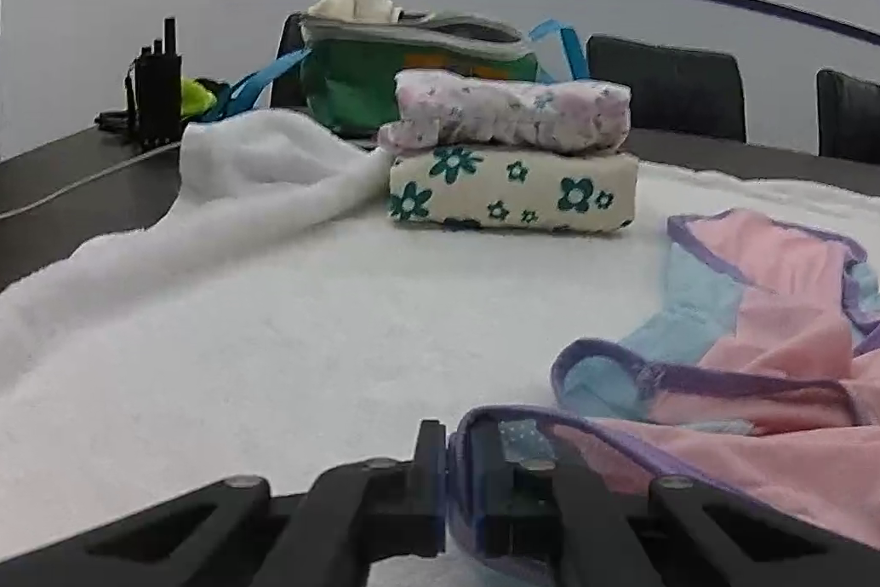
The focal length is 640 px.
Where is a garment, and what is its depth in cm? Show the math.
Pixel: (454, 187)
Endpoints: (390, 183), (634, 194)
Span in the image = √((634 - 390)² + (194 - 183)²) = 244 px
True span ≈ 17.2 cm
Distance from the camera = focal length · true span / span in the image = 640 · 17.2 / 244 = 45.1 cm
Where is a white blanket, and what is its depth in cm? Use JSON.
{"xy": [237, 336], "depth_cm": 27.9}
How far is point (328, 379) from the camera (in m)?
0.252
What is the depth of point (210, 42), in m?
2.461
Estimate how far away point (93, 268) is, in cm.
28.7
